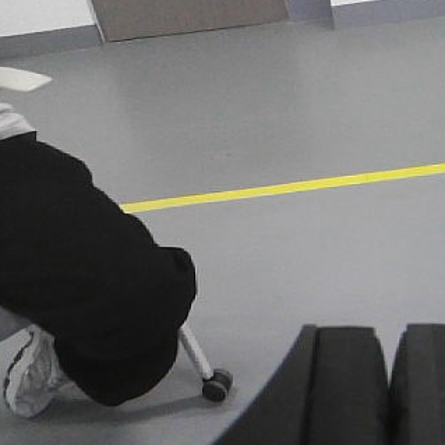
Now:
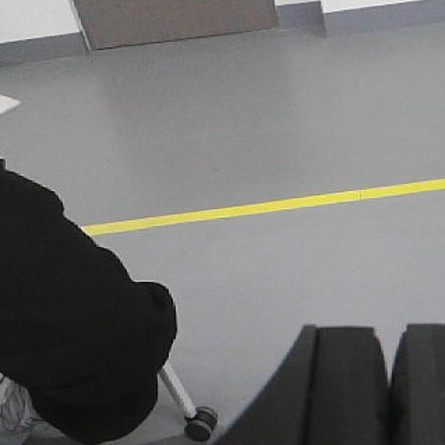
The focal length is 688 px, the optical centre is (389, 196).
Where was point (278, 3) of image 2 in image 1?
out of view
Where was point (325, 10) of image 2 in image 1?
[334, 3]
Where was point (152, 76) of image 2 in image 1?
[165, 67]
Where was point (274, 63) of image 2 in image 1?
[283, 55]
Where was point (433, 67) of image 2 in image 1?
[438, 58]
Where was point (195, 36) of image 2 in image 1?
[207, 29]
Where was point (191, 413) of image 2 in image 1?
[208, 374]
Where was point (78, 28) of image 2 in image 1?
[93, 21]
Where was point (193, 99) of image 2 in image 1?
[204, 89]
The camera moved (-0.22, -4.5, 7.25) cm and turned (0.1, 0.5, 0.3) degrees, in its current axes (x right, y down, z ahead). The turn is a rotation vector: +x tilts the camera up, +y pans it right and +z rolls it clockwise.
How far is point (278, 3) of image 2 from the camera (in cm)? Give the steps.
Match in image 1: out of view, so can't triangulate
Depth by eye ≈ 327.4 cm
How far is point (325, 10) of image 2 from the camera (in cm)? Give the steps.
Match in image 1: (334, 3)
Lens distortion: small
With the camera's turn undone = (334, 3) rotated by (-0.1, -0.5, -0.3) degrees = (327, 4)
Disparity in y = 4 - 10 = -6 px, too small to triangulate
Depth by eye ≈ 305.7 cm
